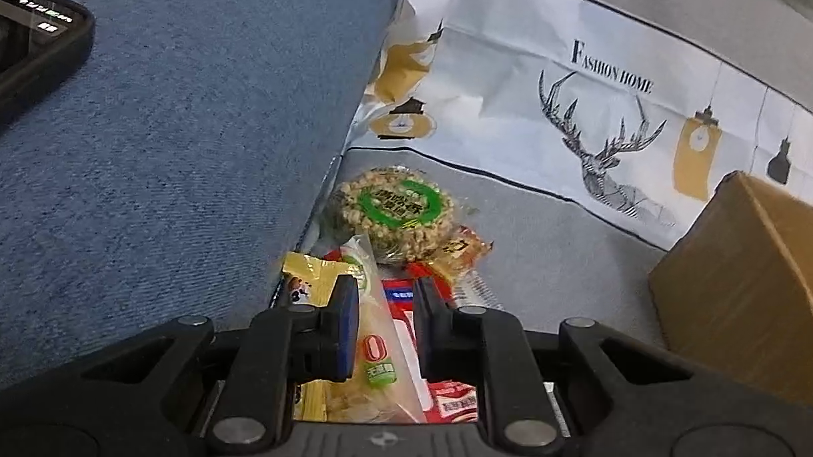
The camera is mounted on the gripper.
For the blue cushion at pixel 155,192 to come early in a sideways sweep across the picture, which side should the sweep start on, right or left? Left
After mirroring the image top-to-bottom, is the cardboard box at pixel 769,292 on the left or right side? Right
